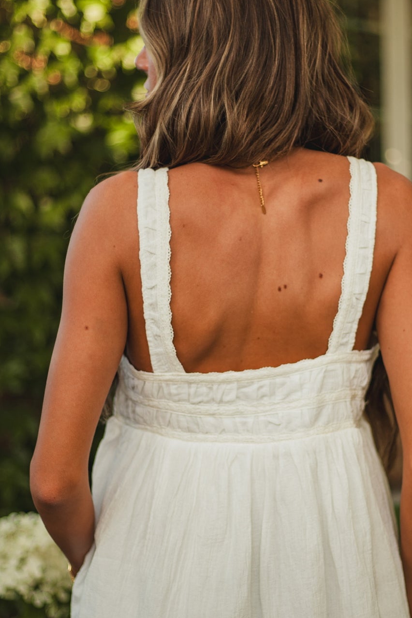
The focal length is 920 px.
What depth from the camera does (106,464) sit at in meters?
1.44

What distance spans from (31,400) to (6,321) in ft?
1.09

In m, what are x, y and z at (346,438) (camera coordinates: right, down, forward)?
(0.21, 0.19, 1.36)

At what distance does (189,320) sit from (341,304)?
0.72 feet

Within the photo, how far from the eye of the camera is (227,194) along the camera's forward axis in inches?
50.4

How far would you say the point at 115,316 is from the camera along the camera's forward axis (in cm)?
126

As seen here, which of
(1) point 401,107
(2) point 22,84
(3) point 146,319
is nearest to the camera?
(3) point 146,319

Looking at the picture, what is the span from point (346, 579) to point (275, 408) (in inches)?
10.4

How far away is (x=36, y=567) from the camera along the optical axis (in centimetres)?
213

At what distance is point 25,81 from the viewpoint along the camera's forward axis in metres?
3.15

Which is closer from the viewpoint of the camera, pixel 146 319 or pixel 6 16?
pixel 146 319

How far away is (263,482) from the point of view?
130 centimetres

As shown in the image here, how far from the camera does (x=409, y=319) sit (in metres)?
1.33

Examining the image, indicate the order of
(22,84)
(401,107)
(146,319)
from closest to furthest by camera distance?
(146,319), (22,84), (401,107)

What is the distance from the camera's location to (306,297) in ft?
4.25

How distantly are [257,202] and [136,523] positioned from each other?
0.49 metres

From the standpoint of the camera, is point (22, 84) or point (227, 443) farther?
point (22, 84)

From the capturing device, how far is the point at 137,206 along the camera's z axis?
4.12 feet

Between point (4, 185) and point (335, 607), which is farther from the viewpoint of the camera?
point (4, 185)

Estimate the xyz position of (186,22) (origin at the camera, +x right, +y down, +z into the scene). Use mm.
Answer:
(-26, -403, 1298)

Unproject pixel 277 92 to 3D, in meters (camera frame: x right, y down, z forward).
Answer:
(0.10, -0.31, 1.30)

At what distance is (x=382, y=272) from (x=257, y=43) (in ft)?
1.22

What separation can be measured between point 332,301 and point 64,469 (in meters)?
0.44
